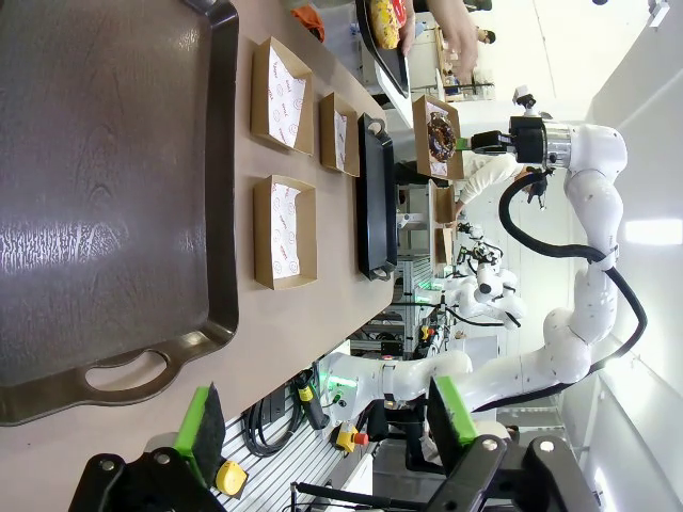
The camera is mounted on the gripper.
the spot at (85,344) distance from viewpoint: 25 centimetres
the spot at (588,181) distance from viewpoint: 56 centimetres
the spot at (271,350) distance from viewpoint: 52 centimetres
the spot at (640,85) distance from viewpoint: 194 centimetres
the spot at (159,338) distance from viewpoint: 33 centimetres
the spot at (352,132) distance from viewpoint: 80 centimetres
